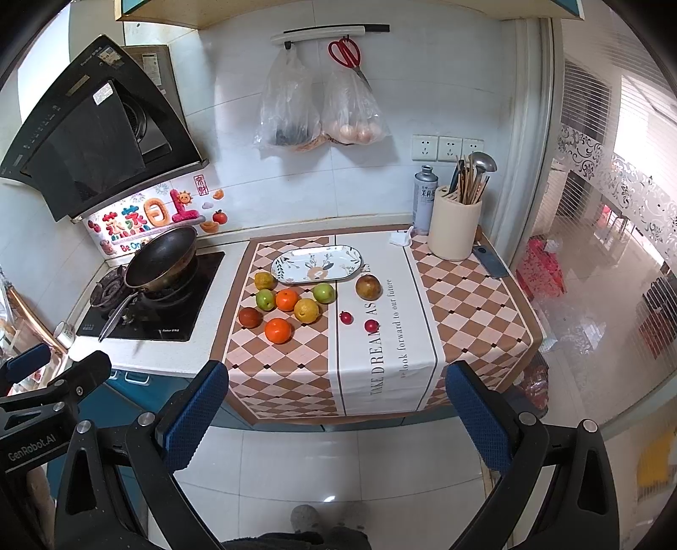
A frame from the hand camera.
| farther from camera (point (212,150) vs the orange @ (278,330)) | point (212,150) |
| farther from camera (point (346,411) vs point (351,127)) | point (346,411) |
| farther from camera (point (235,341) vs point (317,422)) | point (317,422) |
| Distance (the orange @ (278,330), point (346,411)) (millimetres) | 330 |
